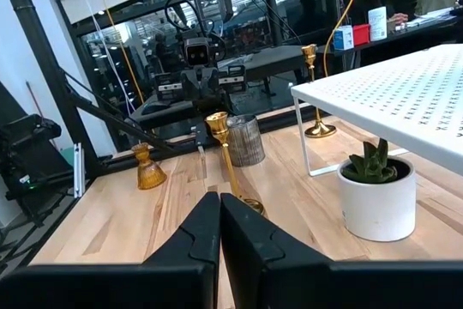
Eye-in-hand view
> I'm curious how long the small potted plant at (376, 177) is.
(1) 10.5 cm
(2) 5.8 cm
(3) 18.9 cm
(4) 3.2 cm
1
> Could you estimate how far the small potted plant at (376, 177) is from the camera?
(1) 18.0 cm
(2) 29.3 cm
2
